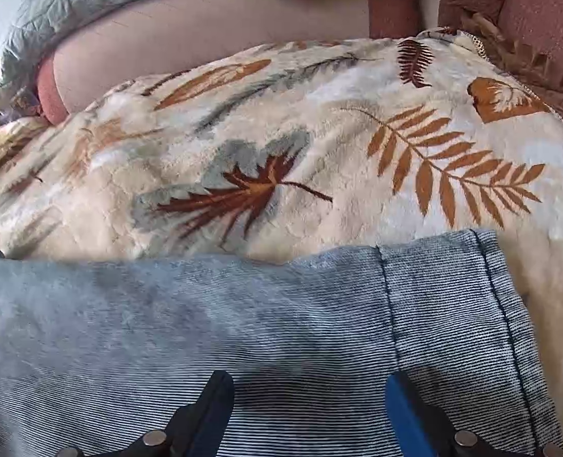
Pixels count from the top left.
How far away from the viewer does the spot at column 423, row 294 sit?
0.125 m
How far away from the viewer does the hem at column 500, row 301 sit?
0.113 m
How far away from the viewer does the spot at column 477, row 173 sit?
0.201 m
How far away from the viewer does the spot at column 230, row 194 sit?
0.218 m
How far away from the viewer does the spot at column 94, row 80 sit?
0.505 m
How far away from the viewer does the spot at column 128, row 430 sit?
0.111 m
